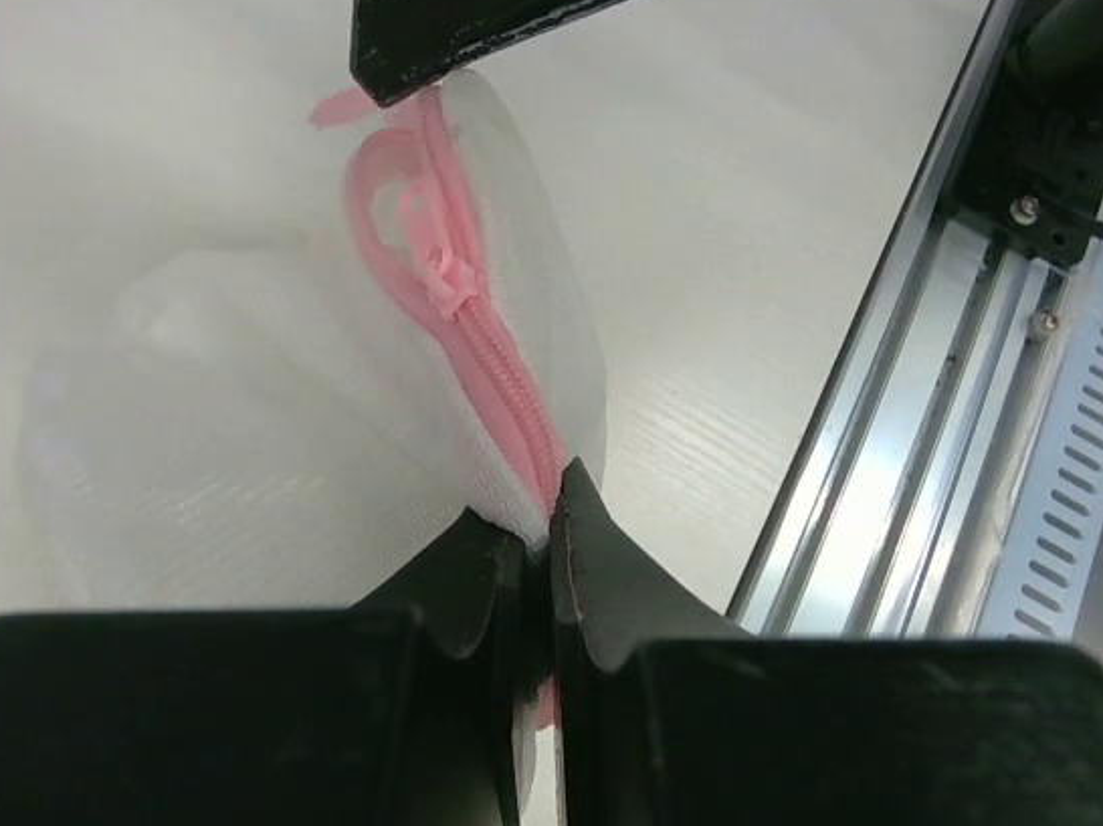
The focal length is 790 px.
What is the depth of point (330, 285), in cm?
30.5
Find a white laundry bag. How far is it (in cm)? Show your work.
Position in the image: (283, 415)
Edge pixels: (18, 449), (577, 279)
Size in pixels = sqrt((577 - 18)**2 + (449 - 279)**2) = 584 px
True size ~ 21.7 cm
Depth = focal length * true size / size in pixels = 790 * 21.7 / 584 = 29.4 cm
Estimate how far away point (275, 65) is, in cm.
33.6
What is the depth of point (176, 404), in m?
0.288
